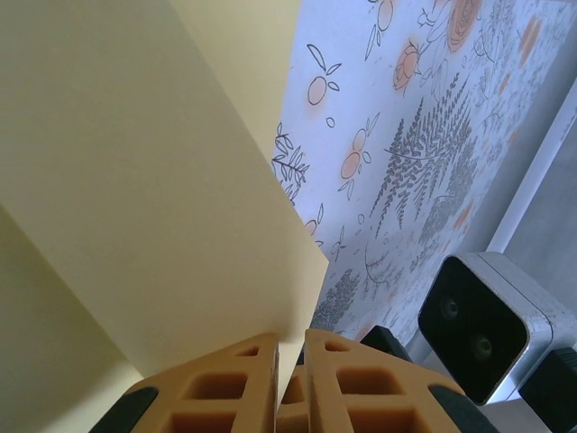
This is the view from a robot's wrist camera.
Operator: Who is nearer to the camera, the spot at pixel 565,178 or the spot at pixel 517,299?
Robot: The spot at pixel 517,299.
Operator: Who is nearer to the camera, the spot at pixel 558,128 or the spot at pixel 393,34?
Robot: The spot at pixel 393,34.
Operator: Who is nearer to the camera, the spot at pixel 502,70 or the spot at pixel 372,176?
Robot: The spot at pixel 372,176.
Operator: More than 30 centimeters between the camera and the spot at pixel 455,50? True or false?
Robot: False.
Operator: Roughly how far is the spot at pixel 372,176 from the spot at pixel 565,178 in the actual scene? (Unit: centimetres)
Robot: 62.6 centimeters.
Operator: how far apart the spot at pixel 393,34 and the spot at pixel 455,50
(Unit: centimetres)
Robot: 7.4 centimeters.
